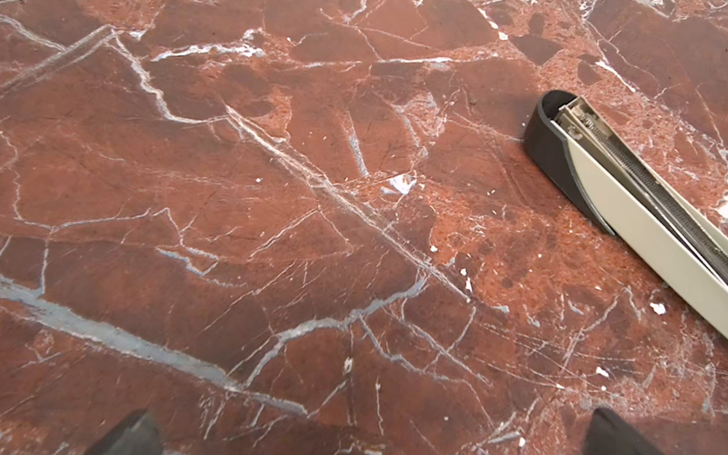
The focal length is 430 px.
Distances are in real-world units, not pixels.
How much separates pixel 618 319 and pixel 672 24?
209mm

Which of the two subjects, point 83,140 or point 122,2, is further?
point 122,2

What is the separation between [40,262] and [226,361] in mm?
82

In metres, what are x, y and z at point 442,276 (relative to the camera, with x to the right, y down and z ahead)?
(0.034, 0.019, 0.187)

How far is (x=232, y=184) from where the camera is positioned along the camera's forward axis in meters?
0.19

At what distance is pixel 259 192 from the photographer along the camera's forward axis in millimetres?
193

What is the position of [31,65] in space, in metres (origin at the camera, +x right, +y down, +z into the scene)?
(-0.161, -0.074, 0.207)

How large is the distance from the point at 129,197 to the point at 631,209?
21.5 centimetres

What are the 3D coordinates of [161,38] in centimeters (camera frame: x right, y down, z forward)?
(-10.6, -9.3, 22.2)

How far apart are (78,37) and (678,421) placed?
31.7cm

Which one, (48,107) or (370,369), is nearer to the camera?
(370,369)

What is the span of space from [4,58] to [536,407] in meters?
0.28

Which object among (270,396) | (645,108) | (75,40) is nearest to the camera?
(270,396)

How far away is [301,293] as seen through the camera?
0.582 feet

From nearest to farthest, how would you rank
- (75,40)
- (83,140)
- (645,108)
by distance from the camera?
(83,140), (75,40), (645,108)

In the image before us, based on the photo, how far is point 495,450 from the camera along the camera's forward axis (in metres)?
0.16

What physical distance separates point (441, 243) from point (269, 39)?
139mm

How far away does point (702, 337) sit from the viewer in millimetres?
189

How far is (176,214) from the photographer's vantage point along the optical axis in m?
0.18

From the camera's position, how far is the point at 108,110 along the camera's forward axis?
20.1cm

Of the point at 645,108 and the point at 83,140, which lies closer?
the point at 83,140

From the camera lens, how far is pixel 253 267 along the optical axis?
179 millimetres

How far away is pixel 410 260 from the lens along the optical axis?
0.618 feet
